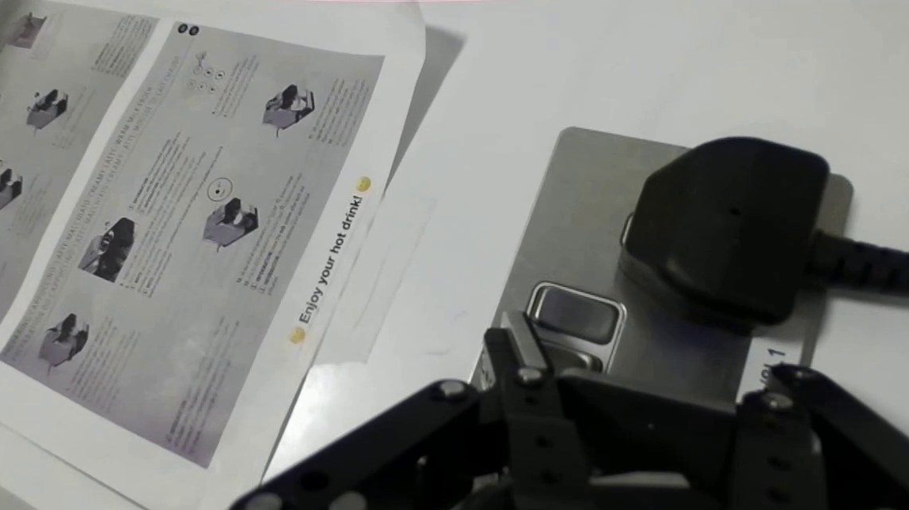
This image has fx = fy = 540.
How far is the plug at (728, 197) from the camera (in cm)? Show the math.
Physical size ≈ 4.9 cm
Opposite edges: (700, 303), (745, 136)
Size in pixels = √((745 − 700)² + (303 − 136)²) = 173 px
Depth = focal length × physical size / size in pixels = 540 × 4.9 / 173 = 15.3 cm
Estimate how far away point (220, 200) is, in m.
0.226
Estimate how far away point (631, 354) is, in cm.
16.6
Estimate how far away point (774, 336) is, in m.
0.156
